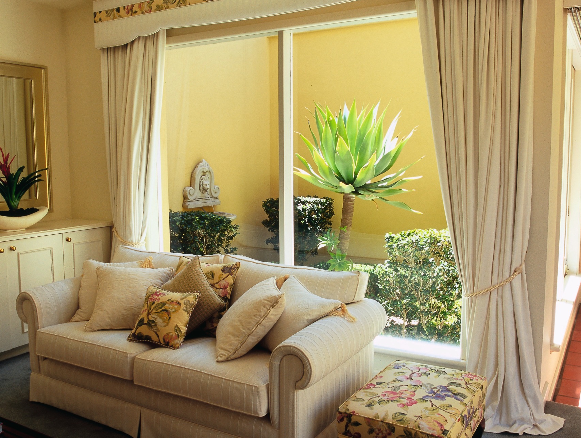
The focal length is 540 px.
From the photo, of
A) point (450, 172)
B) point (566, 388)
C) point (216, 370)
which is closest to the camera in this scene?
point (216, 370)

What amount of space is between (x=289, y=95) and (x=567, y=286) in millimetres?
3062

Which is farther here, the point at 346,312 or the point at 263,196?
the point at 263,196

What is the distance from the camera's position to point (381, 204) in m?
3.32

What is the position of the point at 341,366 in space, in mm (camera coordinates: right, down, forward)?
(240, 698, 2551)

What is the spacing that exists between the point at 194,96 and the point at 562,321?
3.19 metres

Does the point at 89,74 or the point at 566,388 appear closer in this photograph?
the point at 566,388

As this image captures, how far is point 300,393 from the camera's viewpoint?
2.25m

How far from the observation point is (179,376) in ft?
8.12

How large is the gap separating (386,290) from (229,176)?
139cm

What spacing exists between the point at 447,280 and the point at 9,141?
3.34 meters

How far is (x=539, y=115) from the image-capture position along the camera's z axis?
271 cm

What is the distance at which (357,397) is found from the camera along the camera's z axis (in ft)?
7.60

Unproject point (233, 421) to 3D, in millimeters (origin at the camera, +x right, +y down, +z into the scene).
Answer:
(-251, 897, 2388)

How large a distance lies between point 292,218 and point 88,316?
1.41 meters

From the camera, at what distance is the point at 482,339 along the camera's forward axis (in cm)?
286

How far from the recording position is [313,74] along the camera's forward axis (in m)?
3.48

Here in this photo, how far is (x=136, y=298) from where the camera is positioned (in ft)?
9.98

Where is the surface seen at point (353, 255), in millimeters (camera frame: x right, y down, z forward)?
(401, 232, 3420)

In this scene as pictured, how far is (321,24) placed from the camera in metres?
3.31

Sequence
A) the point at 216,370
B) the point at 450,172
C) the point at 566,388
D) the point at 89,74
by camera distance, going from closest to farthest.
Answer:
the point at 216,370, the point at 450,172, the point at 566,388, the point at 89,74

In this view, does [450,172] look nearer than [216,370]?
No

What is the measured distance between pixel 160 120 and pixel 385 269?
79.5 inches
